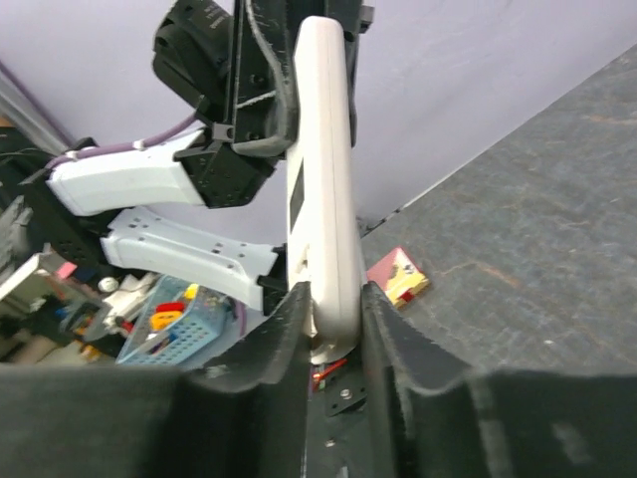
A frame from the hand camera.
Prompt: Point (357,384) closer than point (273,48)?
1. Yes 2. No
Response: 2

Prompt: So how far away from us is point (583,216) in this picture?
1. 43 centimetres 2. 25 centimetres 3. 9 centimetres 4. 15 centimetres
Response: 1

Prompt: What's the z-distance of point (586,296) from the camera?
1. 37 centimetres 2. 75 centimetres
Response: 1

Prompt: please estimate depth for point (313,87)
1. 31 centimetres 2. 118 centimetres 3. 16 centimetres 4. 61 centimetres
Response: 3

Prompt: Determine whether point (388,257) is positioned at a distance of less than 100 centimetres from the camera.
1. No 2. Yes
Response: 2

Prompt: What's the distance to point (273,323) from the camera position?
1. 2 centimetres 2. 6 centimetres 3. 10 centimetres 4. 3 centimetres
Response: 3

